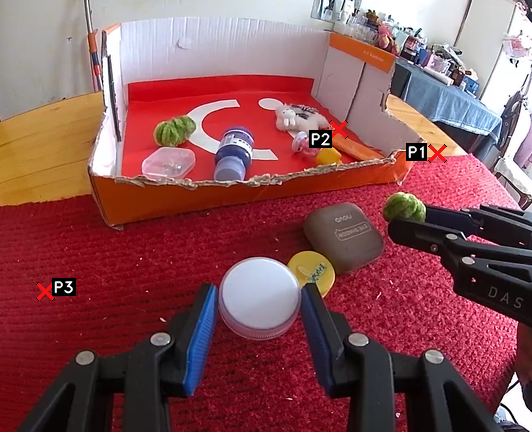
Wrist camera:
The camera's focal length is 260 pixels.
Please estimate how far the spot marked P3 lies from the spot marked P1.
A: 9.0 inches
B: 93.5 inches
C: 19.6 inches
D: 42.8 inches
C
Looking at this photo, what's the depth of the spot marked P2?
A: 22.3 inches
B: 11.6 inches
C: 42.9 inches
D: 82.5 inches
B
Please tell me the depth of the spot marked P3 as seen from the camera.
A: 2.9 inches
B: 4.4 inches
B
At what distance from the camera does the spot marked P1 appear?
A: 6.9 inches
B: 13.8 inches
B
